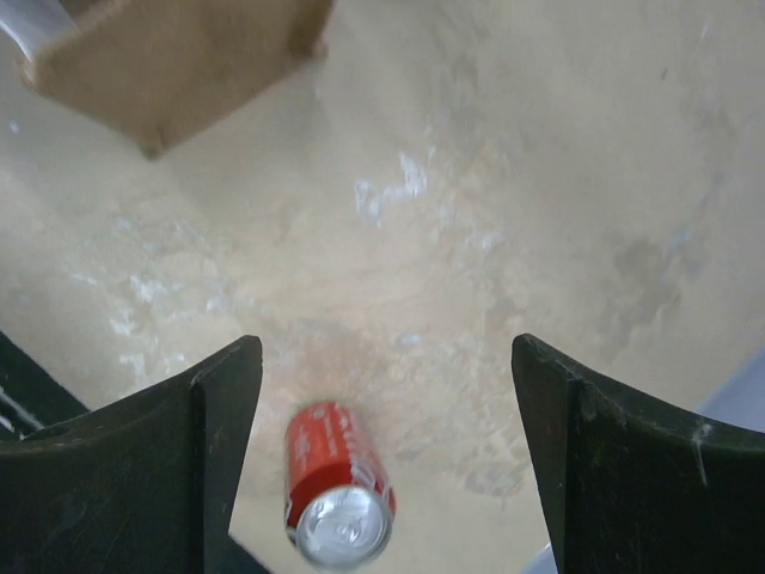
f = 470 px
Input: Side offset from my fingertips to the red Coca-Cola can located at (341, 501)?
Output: 2.6 cm left.
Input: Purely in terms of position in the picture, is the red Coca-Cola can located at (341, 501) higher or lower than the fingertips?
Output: Lower.
